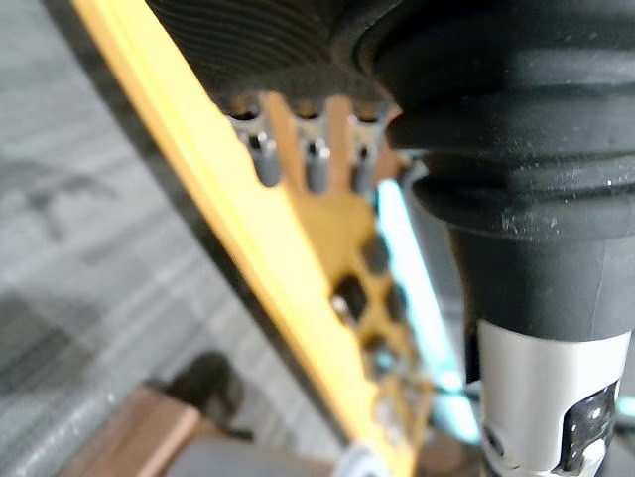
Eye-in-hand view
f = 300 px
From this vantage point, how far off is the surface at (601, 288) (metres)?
The depth is 0.06 metres.
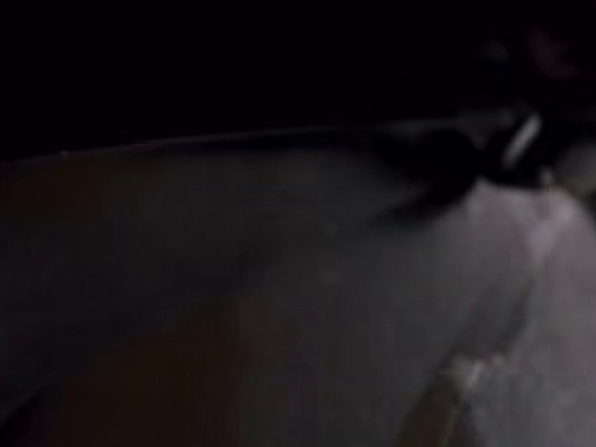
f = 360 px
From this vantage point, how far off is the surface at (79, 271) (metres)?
The depth is 0.07 metres.
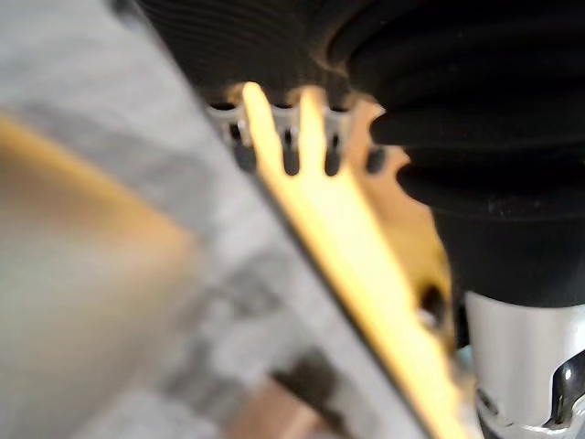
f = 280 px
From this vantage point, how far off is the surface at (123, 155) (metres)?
The depth is 0.52 metres.
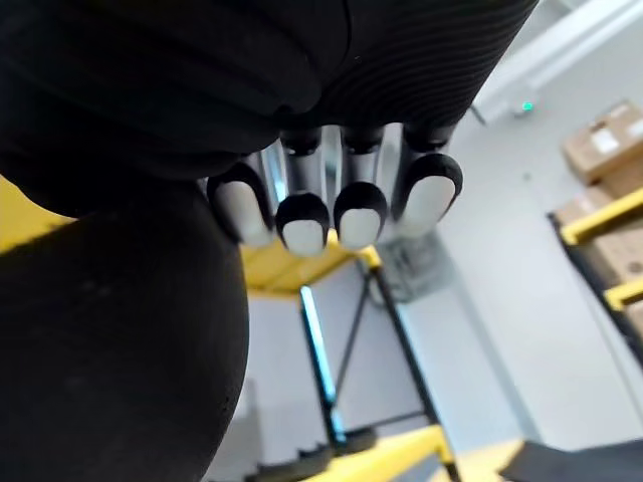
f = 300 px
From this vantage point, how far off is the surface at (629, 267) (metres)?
The depth is 1.21 metres.
